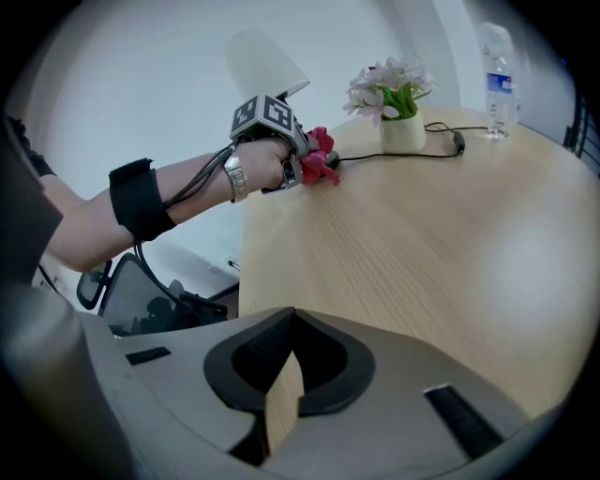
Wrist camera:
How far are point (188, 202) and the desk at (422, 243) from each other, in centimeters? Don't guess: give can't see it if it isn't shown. 29.4
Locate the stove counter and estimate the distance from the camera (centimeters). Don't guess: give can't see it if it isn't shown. can't see it
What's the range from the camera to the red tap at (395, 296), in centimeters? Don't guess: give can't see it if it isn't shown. can't see it
